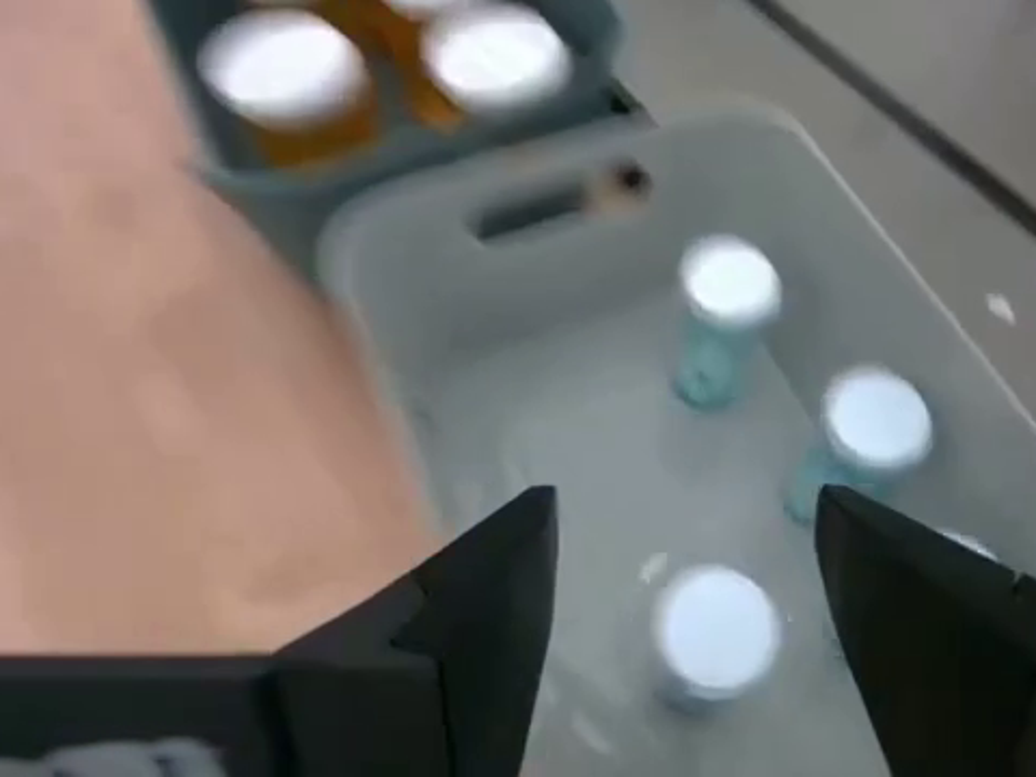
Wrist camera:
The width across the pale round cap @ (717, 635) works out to 28 mm.
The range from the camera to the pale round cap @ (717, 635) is 152 mm.
